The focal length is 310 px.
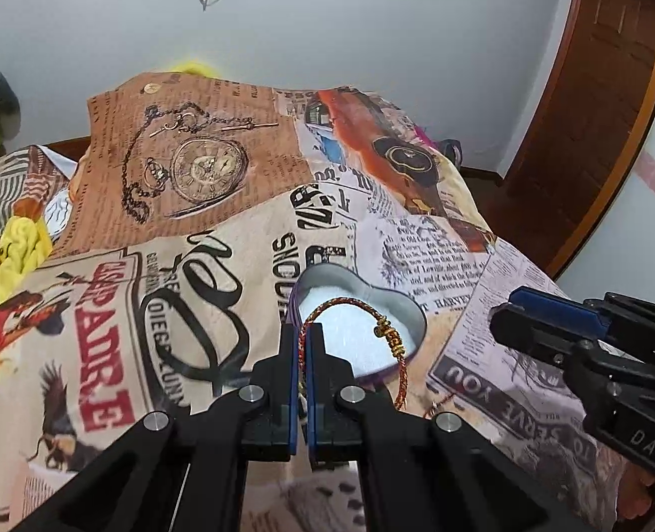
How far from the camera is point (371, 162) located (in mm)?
599

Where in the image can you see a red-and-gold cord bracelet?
(353, 306)

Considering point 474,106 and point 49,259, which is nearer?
point 49,259

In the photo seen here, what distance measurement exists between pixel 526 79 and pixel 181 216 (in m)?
2.20

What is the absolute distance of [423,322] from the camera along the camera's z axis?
0.22m

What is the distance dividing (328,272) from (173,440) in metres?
0.18

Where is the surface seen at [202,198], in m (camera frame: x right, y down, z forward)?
(-0.189, -0.103, 0.432)

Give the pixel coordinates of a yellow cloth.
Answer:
[22,244]

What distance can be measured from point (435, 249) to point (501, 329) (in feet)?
0.69

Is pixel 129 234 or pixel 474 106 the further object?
pixel 474 106

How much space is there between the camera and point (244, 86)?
25.17 inches

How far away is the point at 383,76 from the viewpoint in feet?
4.27

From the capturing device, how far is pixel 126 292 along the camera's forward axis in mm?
210

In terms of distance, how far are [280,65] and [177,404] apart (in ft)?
4.50

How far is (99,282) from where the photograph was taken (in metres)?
0.25

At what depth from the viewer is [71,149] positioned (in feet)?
1.85

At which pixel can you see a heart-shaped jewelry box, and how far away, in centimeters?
[403, 306], 23.0 centimeters

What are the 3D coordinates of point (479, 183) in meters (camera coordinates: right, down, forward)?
(1.109, -0.579, 1.969)

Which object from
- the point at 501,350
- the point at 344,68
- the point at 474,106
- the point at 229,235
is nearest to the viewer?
the point at 501,350

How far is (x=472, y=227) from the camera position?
383mm
